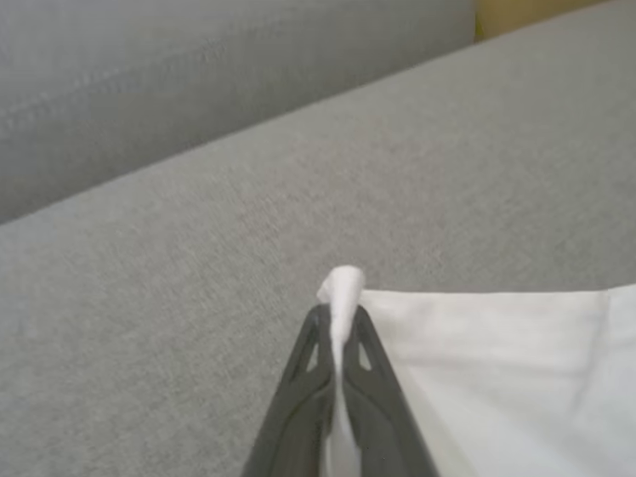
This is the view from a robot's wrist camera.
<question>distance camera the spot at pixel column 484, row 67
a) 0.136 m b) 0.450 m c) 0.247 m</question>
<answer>c)</answer>
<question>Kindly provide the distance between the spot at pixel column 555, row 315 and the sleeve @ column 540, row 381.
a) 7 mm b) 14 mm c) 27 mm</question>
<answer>c)</answer>
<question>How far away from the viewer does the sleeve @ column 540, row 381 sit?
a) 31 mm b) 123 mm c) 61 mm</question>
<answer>b)</answer>
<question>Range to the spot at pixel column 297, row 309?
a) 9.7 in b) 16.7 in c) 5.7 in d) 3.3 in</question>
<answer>c)</answer>
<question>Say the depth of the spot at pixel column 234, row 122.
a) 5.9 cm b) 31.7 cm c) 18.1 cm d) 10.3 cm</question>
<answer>b)</answer>
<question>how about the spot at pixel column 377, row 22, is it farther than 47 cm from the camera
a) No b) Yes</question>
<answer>a)</answer>
